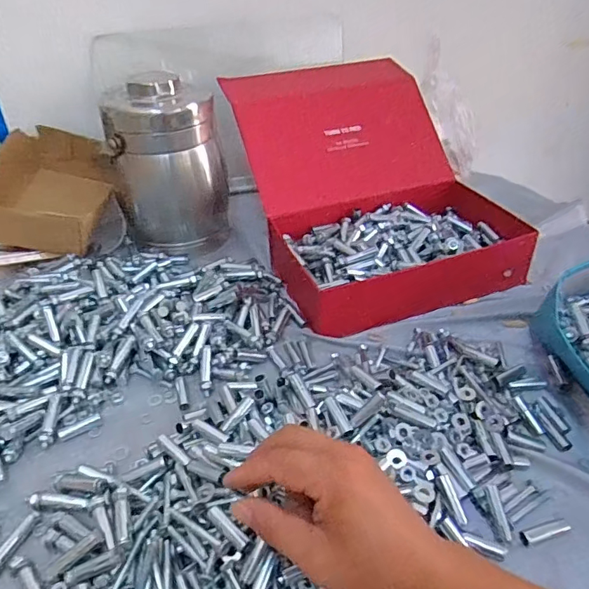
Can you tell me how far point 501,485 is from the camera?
0.423m

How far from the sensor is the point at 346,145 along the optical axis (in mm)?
715

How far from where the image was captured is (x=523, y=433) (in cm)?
46.1

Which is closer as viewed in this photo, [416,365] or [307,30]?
[416,365]

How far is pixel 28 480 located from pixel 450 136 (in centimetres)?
75.4

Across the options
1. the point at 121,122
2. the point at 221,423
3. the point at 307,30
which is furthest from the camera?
the point at 307,30

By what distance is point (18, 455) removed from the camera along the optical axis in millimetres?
462

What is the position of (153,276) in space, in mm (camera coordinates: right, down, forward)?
(-188, -24, 654)

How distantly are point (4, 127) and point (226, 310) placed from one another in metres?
0.473

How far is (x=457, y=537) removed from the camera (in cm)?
37.5

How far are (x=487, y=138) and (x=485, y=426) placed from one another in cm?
120.6

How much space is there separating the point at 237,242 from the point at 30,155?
1.140ft

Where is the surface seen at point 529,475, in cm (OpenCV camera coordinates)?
(20.7, 15.9, 43.5)

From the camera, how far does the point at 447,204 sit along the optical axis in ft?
2.349

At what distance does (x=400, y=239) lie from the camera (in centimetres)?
63.4

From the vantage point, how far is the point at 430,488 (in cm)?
40.2

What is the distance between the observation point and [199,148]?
67.4 cm

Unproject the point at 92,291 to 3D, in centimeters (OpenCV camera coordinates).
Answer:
(-25.3, -0.4, 61.7)

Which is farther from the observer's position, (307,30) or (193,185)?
(307,30)

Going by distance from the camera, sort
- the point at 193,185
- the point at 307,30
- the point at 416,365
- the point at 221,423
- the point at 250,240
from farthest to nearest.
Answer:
the point at 307,30, the point at 250,240, the point at 193,185, the point at 416,365, the point at 221,423

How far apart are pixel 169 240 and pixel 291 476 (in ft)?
1.595

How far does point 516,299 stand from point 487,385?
0.595 feet

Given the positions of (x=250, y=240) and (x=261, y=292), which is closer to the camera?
(x=261, y=292)
